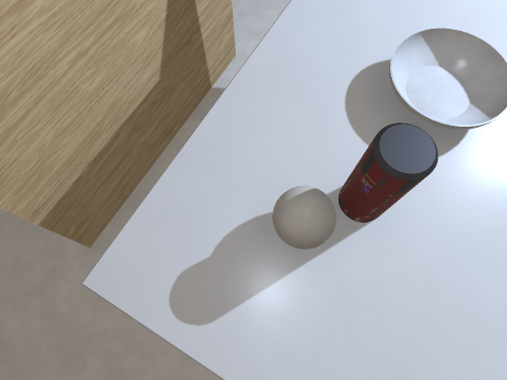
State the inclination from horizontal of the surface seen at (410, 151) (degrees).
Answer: 0 deg
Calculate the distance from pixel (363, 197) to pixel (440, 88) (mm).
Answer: 233 mm
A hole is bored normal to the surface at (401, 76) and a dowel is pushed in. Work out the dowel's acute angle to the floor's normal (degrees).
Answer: 33 deg
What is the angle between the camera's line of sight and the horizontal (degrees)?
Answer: 69 deg
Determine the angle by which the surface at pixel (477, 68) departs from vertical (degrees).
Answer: 51 deg
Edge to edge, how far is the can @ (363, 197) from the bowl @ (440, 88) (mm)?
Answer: 90 mm
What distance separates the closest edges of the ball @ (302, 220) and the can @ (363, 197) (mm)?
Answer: 18 mm
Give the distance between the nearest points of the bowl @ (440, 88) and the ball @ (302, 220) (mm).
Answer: 154 mm
